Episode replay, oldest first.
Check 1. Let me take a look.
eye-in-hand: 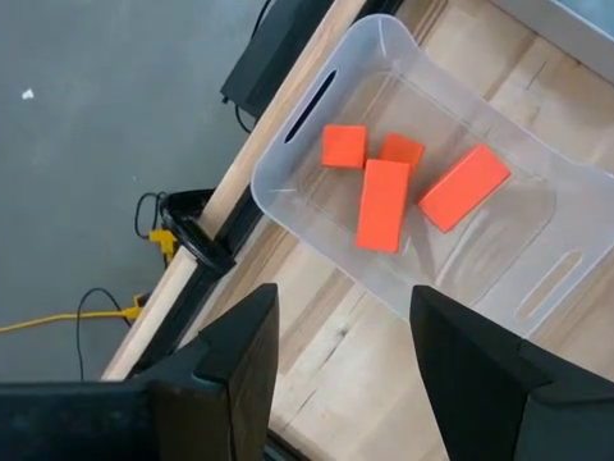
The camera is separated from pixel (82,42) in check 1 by 133.2 centimetres.
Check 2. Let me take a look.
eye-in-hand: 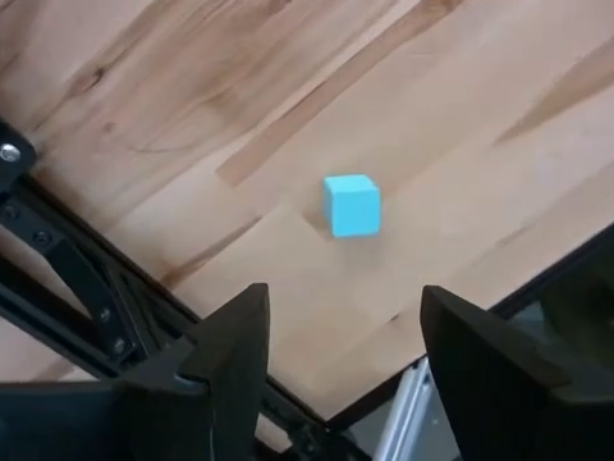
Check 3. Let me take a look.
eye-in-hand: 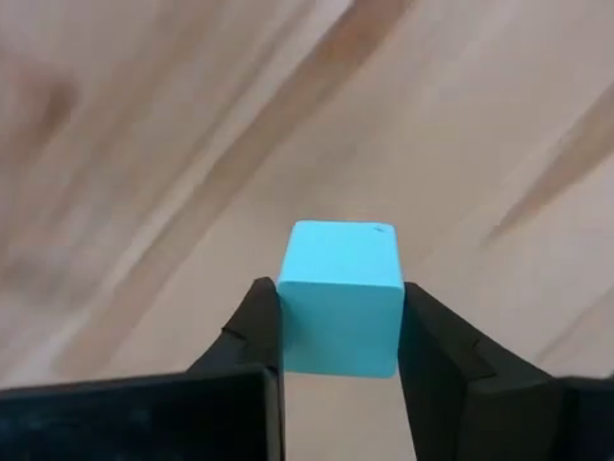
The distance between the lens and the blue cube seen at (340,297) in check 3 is 9.5 centimetres.
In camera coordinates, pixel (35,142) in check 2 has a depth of 23.8 centimetres.
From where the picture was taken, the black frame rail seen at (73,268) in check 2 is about 23.8 centimetres away.
